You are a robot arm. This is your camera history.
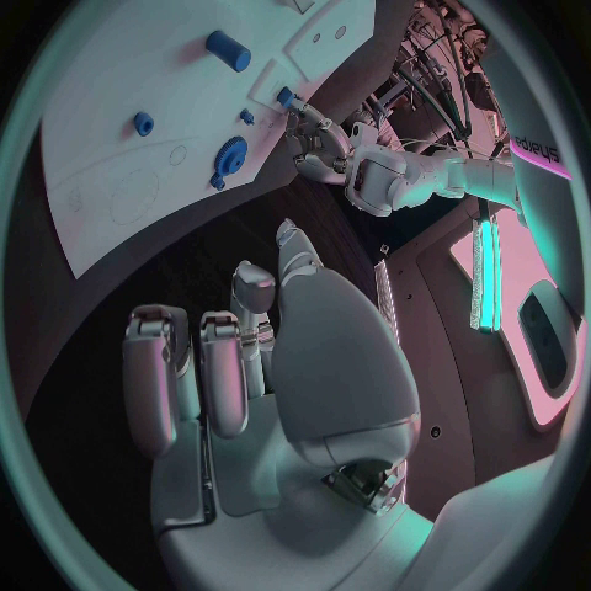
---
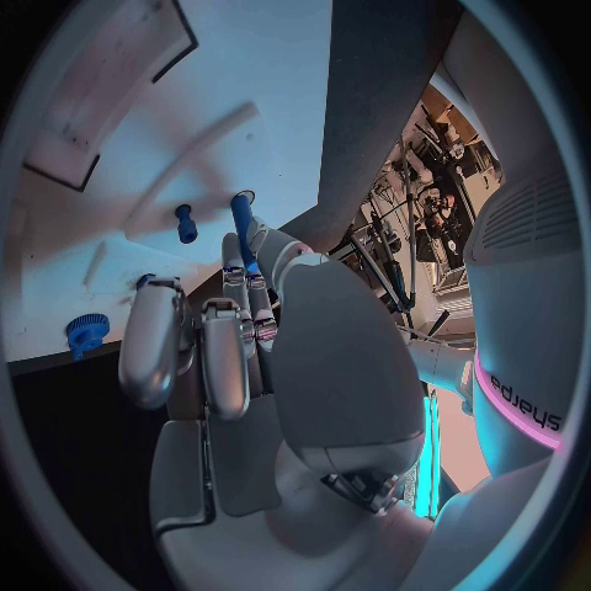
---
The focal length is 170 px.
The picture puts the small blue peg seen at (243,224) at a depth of 13 centimeters.
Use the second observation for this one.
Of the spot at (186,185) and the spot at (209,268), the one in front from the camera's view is the spot at (186,185).
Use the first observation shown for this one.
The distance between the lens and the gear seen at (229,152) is 20 centimeters.
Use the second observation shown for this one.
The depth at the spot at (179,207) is 9 centimeters.
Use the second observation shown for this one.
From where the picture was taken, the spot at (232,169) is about 10 centimeters away.
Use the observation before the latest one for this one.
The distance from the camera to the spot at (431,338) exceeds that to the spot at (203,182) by 127 centimeters.
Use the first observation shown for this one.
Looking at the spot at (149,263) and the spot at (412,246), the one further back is the spot at (412,246).
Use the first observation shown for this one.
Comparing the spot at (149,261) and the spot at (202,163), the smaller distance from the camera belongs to the spot at (202,163).
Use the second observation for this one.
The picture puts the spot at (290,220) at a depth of 23 centimeters.
